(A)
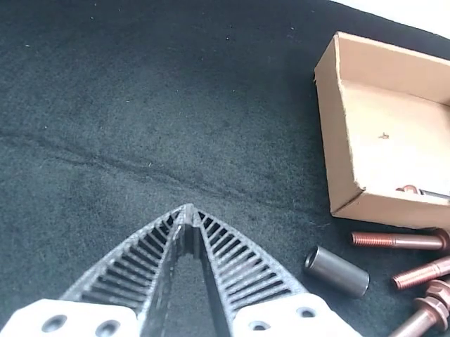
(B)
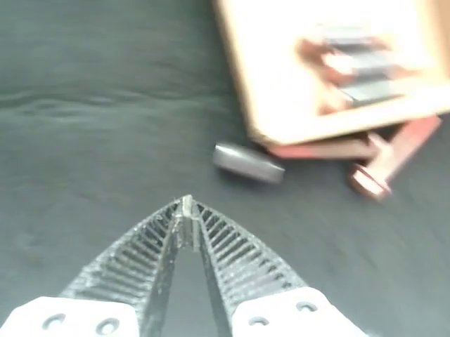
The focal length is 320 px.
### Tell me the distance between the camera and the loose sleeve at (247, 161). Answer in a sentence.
As far as I can tell, the loose sleeve at (247, 161) is 18.9 centimetres from the camera.

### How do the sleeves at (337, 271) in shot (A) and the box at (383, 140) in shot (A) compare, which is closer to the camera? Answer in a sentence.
The nearer to the camera, of the sleeves at (337, 271) in shot (A) and the box at (383, 140) in shot (A), is the sleeves.

